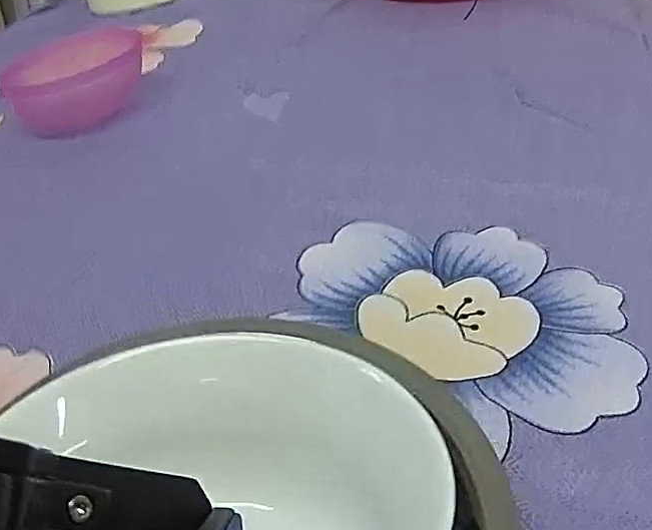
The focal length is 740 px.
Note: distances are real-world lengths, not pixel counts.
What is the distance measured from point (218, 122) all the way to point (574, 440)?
0.29 metres

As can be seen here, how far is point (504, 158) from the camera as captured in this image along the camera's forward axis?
35.8 cm

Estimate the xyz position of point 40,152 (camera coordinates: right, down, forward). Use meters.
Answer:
(-0.177, -0.072, 0.440)

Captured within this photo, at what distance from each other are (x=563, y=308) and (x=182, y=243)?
0.544 feet

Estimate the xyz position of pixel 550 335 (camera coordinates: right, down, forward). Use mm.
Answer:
(78, 24, 252)

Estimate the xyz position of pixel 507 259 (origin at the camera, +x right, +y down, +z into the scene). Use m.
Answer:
(0.072, -0.003, 0.291)

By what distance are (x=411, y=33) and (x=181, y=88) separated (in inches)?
6.77

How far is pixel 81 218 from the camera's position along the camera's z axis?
361 millimetres

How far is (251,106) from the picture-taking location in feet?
1.46

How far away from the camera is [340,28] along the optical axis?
1.819ft

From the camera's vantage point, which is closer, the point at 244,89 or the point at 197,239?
the point at 197,239

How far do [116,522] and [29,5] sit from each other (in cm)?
94.3

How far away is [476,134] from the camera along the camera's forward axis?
382 millimetres

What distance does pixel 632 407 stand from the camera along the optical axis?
0.22 meters

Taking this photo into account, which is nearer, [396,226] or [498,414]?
[498,414]

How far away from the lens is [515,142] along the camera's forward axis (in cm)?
37.1

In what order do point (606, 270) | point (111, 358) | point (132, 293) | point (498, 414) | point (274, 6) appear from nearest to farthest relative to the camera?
point (111, 358)
point (498, 414)
point (606, 270)
point (132, 293)
point (274, 6)

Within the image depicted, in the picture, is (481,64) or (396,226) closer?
(396,226)

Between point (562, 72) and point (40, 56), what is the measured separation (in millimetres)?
349

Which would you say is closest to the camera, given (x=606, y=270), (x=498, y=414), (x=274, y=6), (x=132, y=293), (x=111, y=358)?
(x=111, y=358)

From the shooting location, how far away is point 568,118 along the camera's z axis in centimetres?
38.9

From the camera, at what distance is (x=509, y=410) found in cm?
22.7

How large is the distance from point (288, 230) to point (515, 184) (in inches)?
4.18
